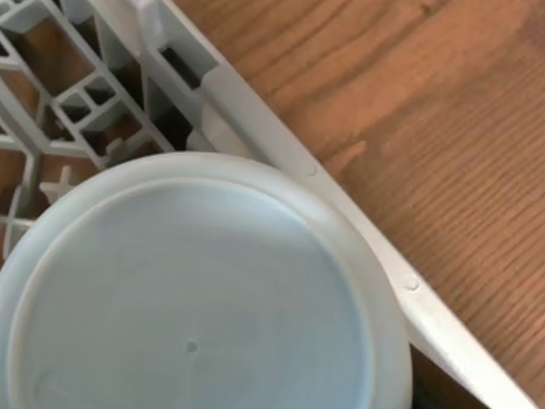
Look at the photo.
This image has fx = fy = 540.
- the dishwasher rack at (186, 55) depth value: 0.16 metres
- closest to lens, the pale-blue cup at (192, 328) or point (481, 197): the pale-blue cup at (192, 328)
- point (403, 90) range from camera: 0.27 metres
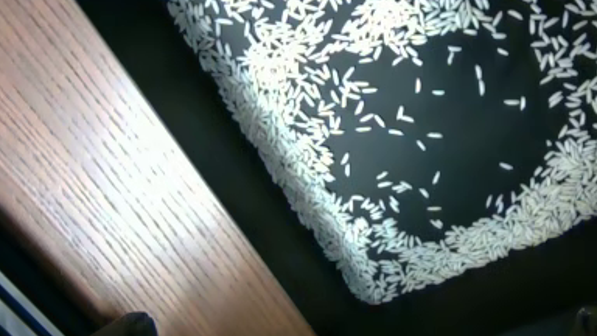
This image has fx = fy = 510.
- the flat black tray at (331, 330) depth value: 0.24 metres
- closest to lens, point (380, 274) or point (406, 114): point (406, 114)
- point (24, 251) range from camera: 0.29 metres
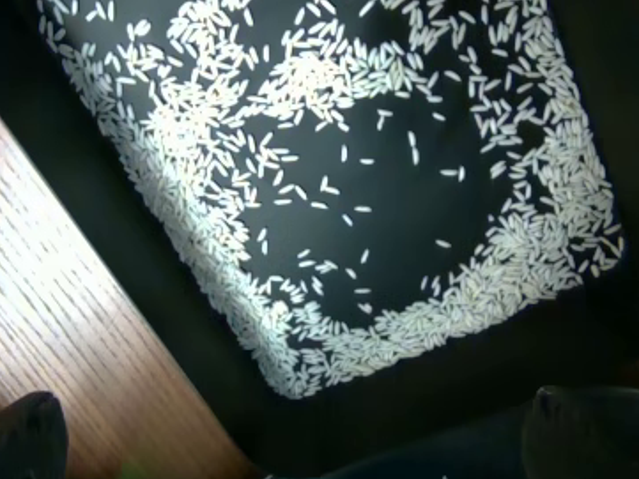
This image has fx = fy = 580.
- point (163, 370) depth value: 0.27 metres
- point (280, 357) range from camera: 0.26 metres
